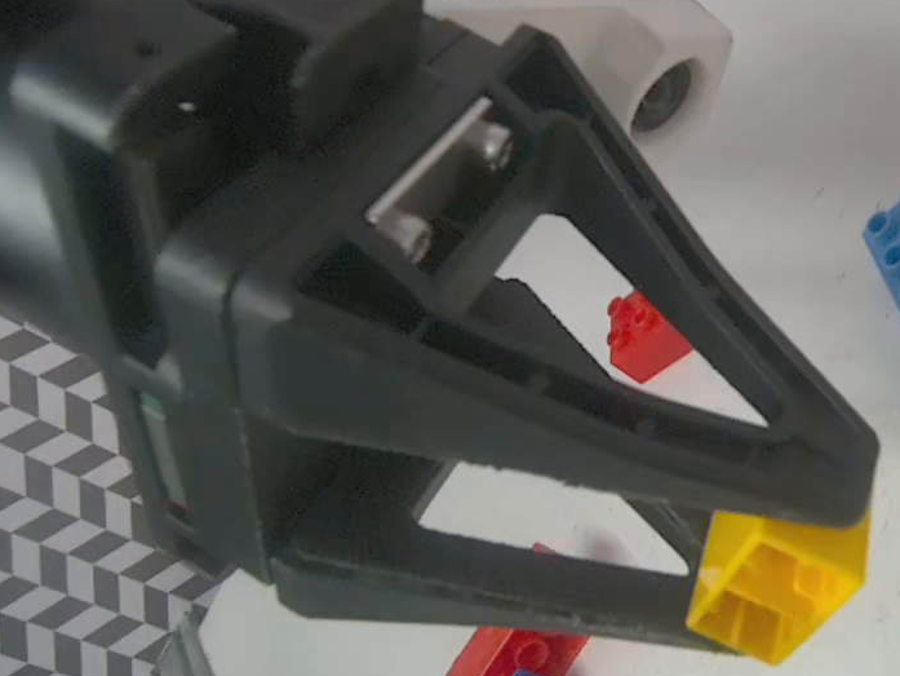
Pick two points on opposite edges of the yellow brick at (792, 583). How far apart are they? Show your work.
Physical size ≈ 2.2 cm
Edge pixels: (697, 573), (857, 591)
Size in pixels = √((857 − 697)² + (591 − 573)²) = 161 px
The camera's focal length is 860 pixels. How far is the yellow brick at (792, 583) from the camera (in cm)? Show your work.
Depth = focal length × physical size ÷ size in pixels = 860 × 2.2 ÷ 161 = 11.8 cm
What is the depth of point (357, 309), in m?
0.105
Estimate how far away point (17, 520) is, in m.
0.612
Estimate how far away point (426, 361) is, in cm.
9.9
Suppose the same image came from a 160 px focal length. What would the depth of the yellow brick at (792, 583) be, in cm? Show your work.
Depth = focal length × physical size ÷ size in pixels = 160 × 2.2 ÷ 161 = 2.2 cm
